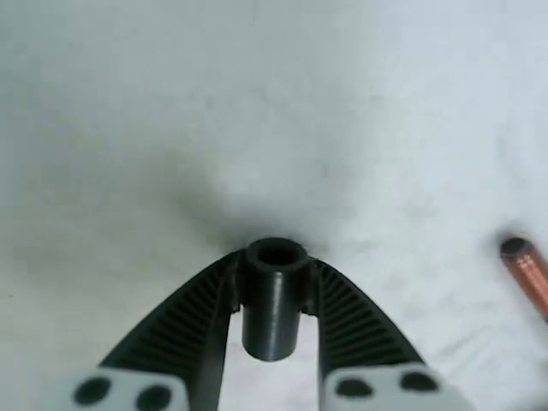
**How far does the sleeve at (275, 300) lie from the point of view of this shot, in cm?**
About 11.9 cm.

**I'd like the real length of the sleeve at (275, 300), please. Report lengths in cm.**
Best guess, 4.1 cm.

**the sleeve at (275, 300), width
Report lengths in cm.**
It's about 2.1 cm across.

